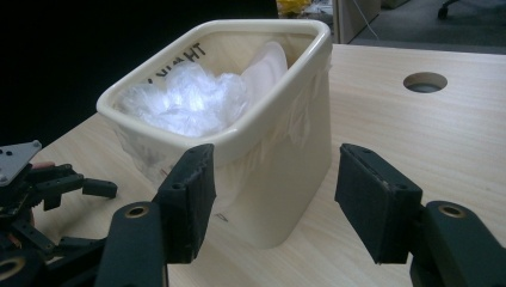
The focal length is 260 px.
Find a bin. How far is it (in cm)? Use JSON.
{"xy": [272, 147], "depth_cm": 17.3}
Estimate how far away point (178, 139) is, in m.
0.149
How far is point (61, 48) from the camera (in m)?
0.917
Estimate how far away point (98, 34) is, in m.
0.998
